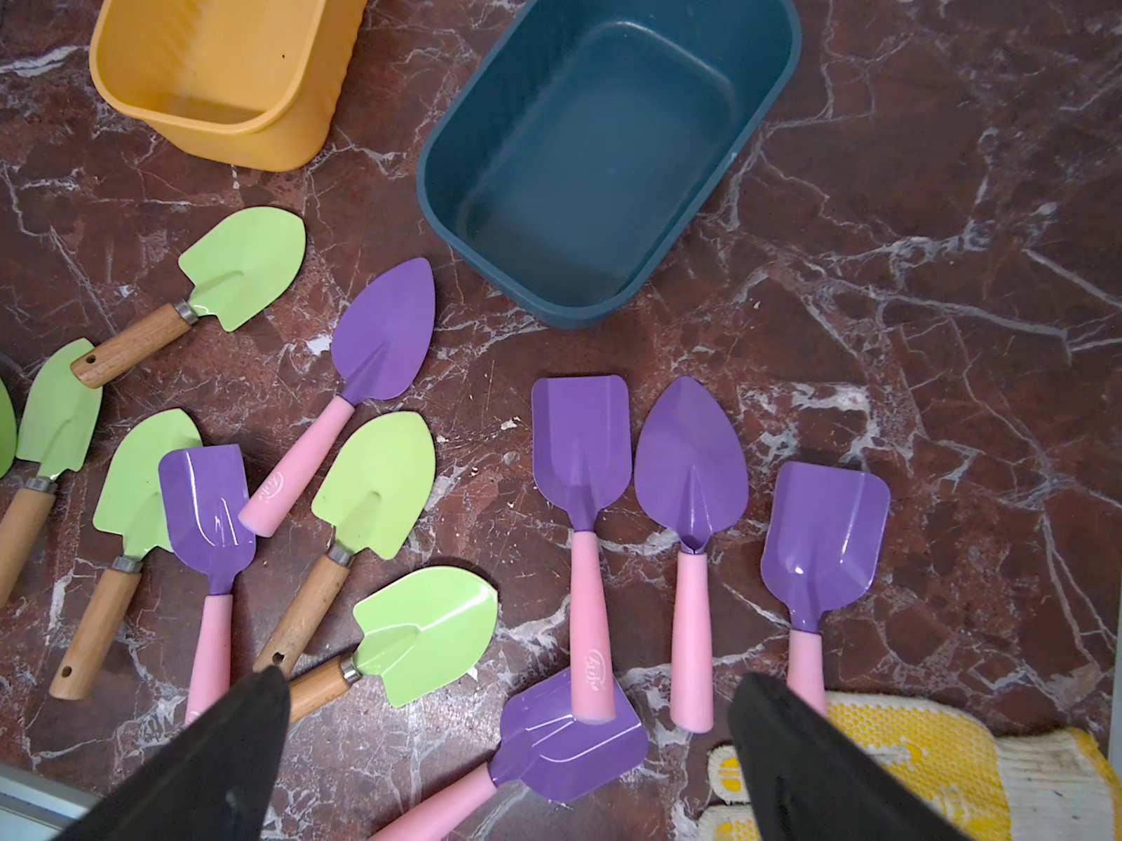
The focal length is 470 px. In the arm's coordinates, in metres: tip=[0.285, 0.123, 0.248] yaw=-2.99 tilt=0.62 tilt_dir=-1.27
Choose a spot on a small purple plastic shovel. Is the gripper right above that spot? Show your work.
Small purple plastic shovel: pixel (827, 521)
Spot straight below the gripper: (544, 553)
Offset right in the picture ≈ 0.182 m
Offset up in the picture ≈ 0.025 m
Picture right, in the arm's axes = (cos(yaw), sin(yaw)) = (cos(-2.99), sin(-2.99)) = (-0.989, -0.151)
Picture up, in the arm's axes = (-sin(yaw), cos(yaw)) = (0.151, -0.989)
Move = offset right × picture right + offset up × picture up = 0.182 × (-0.989, -0.151) + 0.025 × (0.151, -0.989) = (-0.176, -0.052) m
Target = tip + move = (0.285, 0.123) + (-0.176, -0.052) = (0.109, 0.071) m
Length of the move = √((-0.176)² + (-0.052)²) = 0.184 m
Lined up (within 0.02 m)? 0.184 ≥ 0.02, so no
